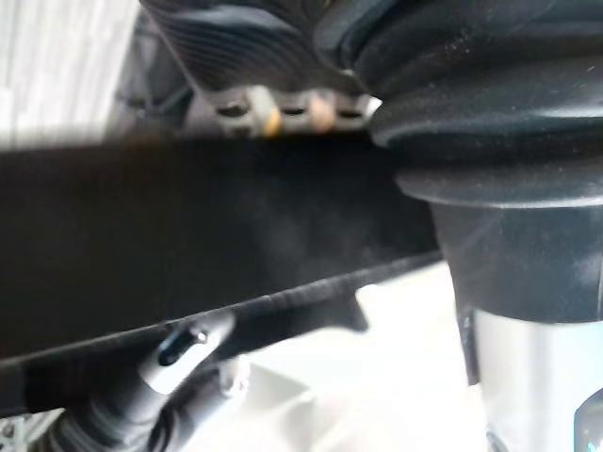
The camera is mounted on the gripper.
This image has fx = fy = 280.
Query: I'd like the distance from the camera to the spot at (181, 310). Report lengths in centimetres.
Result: Approx. 9.4 cm
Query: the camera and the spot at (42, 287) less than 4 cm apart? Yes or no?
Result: No
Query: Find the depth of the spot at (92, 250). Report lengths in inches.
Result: Approx. 3.4 in
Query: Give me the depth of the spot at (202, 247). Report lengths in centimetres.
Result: Approx. 10.0 cm
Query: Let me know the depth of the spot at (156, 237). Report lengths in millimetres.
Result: Approx. 92 mm
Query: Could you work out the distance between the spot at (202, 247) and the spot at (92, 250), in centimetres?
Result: Approx. 3.1 cm
